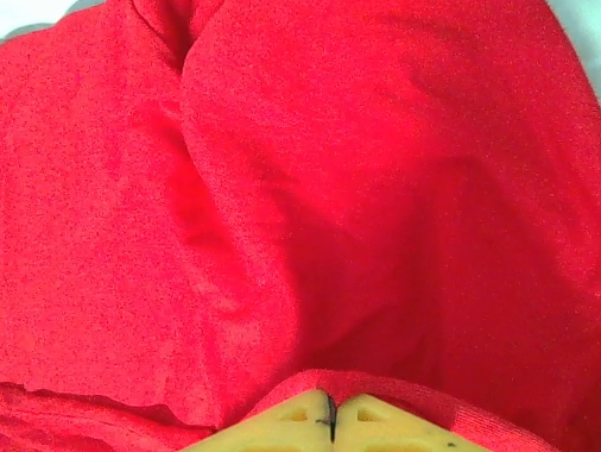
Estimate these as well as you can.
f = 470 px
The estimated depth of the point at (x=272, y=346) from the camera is 201 millimetres.
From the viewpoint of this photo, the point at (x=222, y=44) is 174 millimetres away.
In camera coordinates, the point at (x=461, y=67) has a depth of 169 millimetres.
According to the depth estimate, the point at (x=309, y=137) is 187 millimetres from the camera.
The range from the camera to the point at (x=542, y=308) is 181 millimetres.
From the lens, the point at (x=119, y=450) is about 327 millimetres away.
